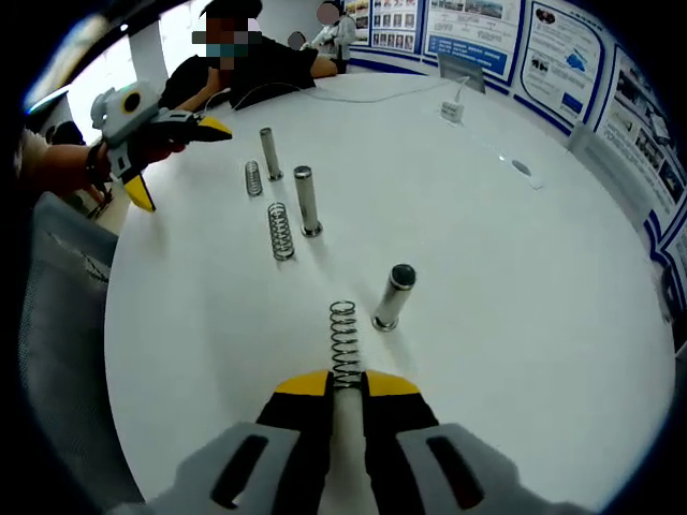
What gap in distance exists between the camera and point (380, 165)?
23.1cm

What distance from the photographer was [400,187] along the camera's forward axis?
8.24 inches

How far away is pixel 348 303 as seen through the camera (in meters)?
0.145

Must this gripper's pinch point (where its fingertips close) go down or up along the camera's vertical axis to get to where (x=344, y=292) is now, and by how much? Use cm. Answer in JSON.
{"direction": "up", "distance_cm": 4.3}

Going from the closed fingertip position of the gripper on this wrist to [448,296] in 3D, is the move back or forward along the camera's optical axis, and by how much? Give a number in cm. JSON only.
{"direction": "forward", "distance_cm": 2.1}

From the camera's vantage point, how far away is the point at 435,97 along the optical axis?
444 millimetres

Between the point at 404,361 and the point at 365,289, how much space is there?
5.4 cm

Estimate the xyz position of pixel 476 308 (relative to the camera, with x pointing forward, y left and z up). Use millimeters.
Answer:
(141, -91, -31)

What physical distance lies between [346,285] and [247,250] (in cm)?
8.4

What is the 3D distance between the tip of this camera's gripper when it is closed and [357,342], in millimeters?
16

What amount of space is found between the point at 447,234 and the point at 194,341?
213 millimetres

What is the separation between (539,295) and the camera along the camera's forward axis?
0.471ft

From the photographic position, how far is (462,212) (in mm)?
192

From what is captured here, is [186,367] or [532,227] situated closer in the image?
[186,367]

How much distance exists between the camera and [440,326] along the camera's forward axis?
0.135 m

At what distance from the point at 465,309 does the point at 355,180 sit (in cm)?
15.4

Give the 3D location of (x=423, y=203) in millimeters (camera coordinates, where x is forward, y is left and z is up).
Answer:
(197, -71, 57)

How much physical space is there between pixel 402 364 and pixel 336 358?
0.128 ft

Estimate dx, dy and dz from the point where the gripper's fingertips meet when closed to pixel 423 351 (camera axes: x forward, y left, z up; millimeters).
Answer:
(1, -43, 8)

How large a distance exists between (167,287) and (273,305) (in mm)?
105

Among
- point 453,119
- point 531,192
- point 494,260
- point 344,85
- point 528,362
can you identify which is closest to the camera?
point 528,362

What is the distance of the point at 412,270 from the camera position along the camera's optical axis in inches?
3.51

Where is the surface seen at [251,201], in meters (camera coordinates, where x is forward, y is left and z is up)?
(0.200, 0.093, 0.061)

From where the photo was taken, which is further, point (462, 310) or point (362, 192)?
point (362, 192)

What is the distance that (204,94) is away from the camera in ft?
1.374

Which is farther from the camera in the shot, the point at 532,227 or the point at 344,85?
the point at 344,85

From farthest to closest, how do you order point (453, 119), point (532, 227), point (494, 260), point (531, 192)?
point (453, 119), point (531, 192), point (532, 227), point (494, 260)
